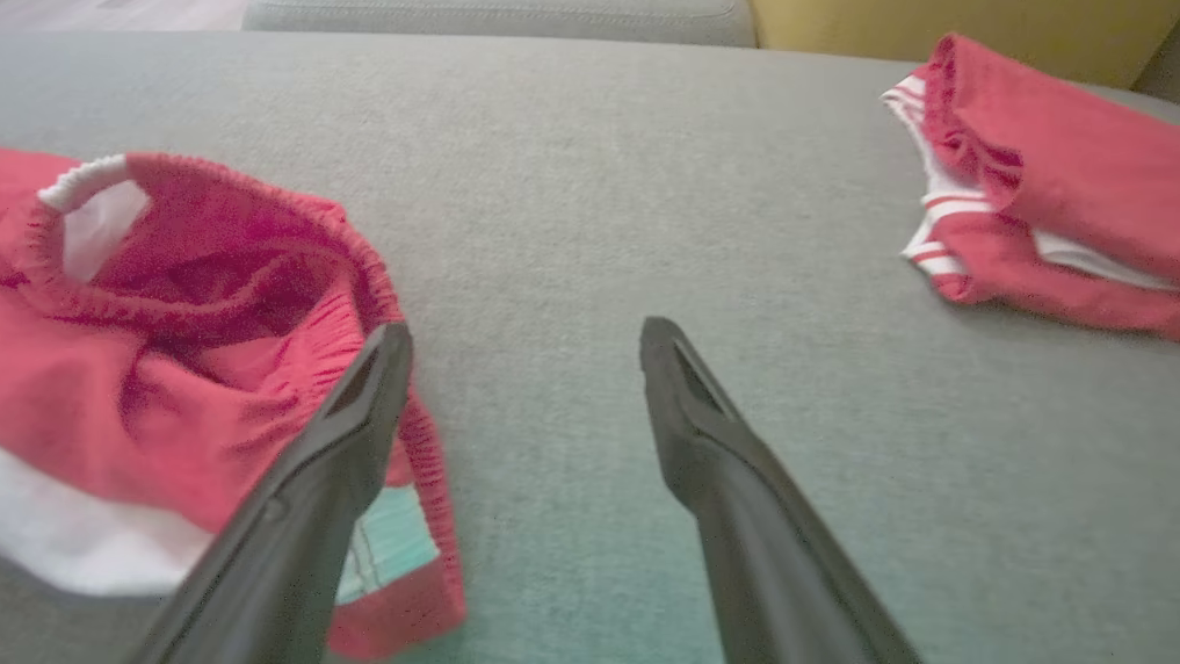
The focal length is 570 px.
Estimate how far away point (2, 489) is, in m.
0.108
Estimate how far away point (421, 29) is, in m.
0.575
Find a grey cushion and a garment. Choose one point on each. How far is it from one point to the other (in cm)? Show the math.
Grey cushion: at (586, 183), depth ≈ 25.1 cm
Garment: at (70, 334), depth ≈ 13.6 cm
Difference in the image plane ≈ 15.0 cm
Depth difference = 25.1 - 13.6 = 11.5 cm
Straight-line distance = √(difference in the image plane² + depth difference²) = √(15.0² + 11.5²) = 18.9 cm
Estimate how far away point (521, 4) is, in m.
0.558
